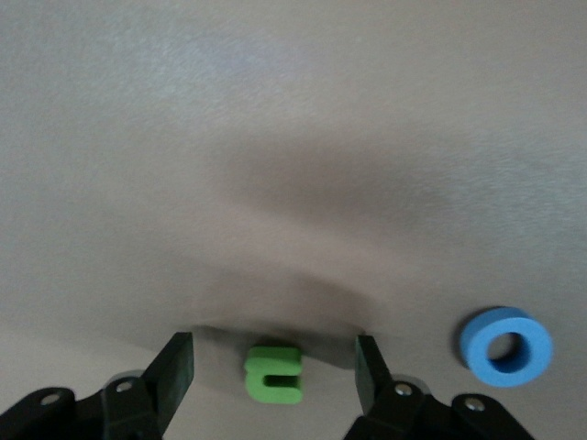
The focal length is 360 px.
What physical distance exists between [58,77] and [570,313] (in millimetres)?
223

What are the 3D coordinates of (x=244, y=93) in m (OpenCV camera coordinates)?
(-0.019, -0.048, 0.131)

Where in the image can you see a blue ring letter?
(506,345)

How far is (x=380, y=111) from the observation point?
0.130m

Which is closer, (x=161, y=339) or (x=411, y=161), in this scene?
(x=411, y=161)

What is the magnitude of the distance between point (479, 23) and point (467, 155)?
0.146ft

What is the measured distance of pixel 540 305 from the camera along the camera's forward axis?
14.4cm

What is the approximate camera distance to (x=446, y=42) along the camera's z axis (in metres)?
0.123

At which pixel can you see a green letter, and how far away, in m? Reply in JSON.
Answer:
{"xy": [273, 374], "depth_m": 0.151}

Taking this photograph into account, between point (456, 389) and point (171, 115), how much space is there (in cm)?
16.6

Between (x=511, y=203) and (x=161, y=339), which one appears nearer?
(x=511, y=203)

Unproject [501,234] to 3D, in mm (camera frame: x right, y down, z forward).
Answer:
(80, 4, 138)

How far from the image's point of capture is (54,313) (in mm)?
159

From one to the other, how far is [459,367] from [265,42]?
0.505 ft

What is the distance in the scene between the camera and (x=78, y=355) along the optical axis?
0.538ft

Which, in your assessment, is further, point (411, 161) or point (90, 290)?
point (90, 290)

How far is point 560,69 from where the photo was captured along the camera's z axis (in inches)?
4.83

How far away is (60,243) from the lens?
0.493ft

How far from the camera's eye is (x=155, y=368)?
0.123m
